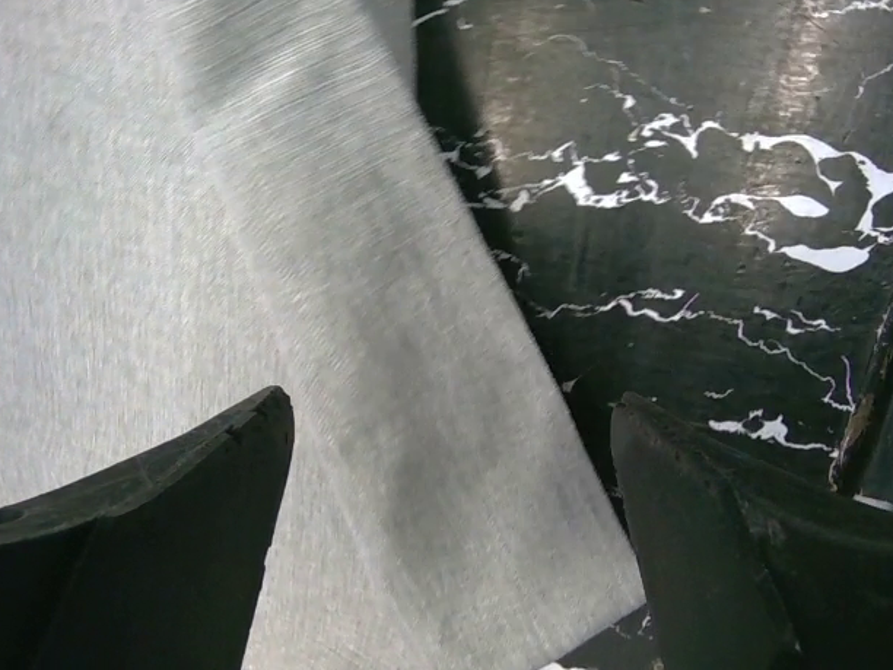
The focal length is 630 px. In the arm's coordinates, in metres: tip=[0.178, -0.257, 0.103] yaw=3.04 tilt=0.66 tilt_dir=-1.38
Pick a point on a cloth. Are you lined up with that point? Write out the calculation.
Cloth: at (164, 231)
Where the gripper would land, going straight down: (495, 331)
Error right in the image ≈ -0.141 m
Error up in the image ≈ 0.028 m
Image right, in the arm's axes = (cos(yaw), sin(yaw)) = (cos(3.04), sin(3.04)) = (-0.995, 0.101)
Image up, in the arm's axes = (-sin(yaw), cos(yaw)) = (-0.101, -0.995)
Move = error right × image right + error up × image up = -0.141 × (-0.995, 0.101) + 0.028 × (-0.101, -0.995) = (0.137, -0.042) m
Goal = tip + move = (0.178, -0.257) + (0.137, -0.042) = (0.315, -0.299) m
Distance to move = √(0.137² + (-0.042)²) = 0.143 m
Lined up (within 0.02 m)? 0.143 ≥ 0.02, so no
